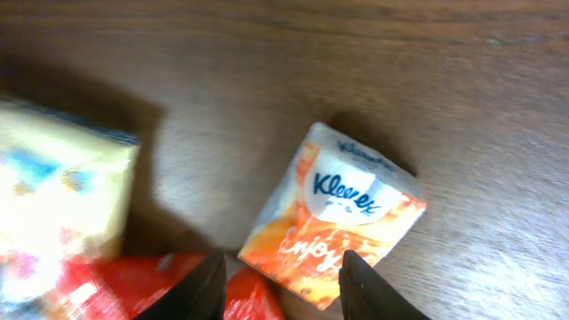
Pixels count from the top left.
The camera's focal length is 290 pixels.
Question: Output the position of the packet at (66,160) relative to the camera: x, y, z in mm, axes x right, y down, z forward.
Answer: (-124, 1, 164)

